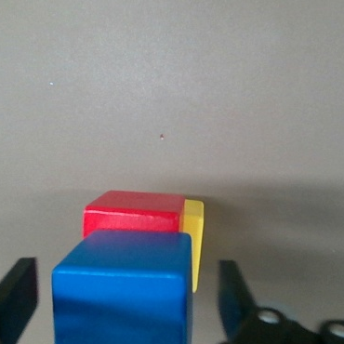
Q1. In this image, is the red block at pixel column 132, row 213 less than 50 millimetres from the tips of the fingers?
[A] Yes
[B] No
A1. [A] Yes

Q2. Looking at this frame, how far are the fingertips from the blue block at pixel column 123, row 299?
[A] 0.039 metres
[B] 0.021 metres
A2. [A] 0.039 metres

